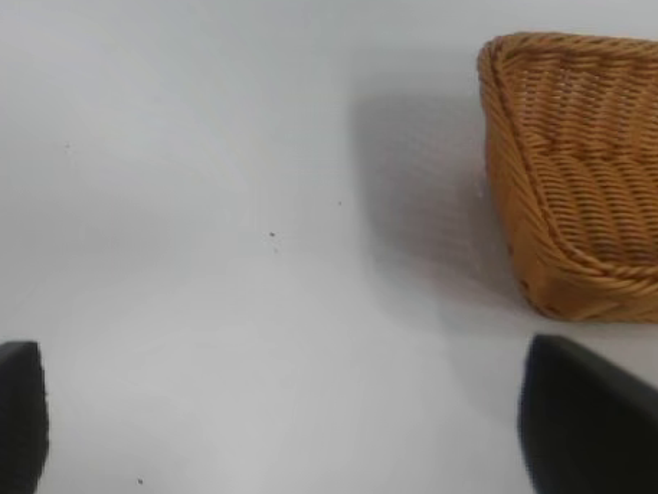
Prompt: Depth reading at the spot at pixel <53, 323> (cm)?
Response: About 39.6 centimetres.

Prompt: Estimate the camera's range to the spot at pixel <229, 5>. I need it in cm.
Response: About 58.9 centimetres.

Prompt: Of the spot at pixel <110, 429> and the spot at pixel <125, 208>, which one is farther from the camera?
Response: The spot at pixel <125, 208>.

